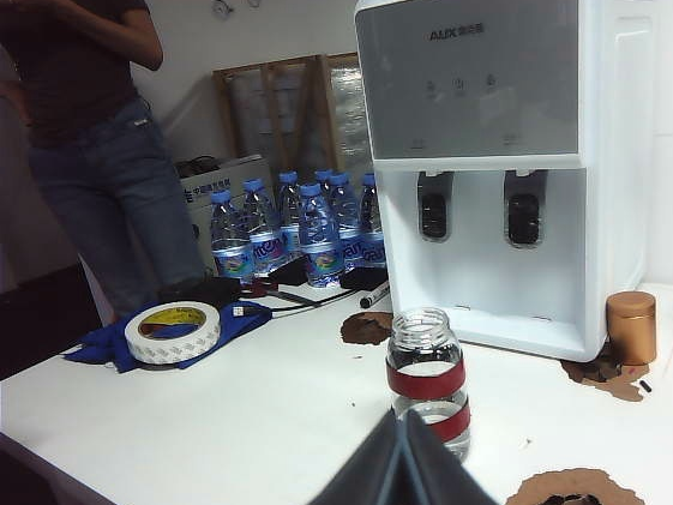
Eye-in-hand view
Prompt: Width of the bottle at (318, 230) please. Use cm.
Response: Looks like 6.0cm.

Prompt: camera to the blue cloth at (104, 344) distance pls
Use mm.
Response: Close to 754mm.

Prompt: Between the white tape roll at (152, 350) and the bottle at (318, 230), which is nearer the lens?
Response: The white tape roll is nearer.

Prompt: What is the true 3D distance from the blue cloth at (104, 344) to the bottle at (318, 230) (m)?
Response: My estimate is 0.345m.

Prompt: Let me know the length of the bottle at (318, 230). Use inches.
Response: My estimate is 6.5in.

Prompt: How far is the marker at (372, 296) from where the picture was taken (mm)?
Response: 798mm from the camera.

